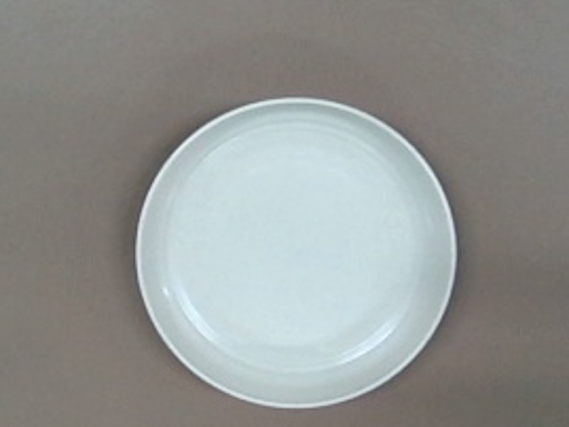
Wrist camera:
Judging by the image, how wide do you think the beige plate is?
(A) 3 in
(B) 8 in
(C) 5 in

(B) 8 in

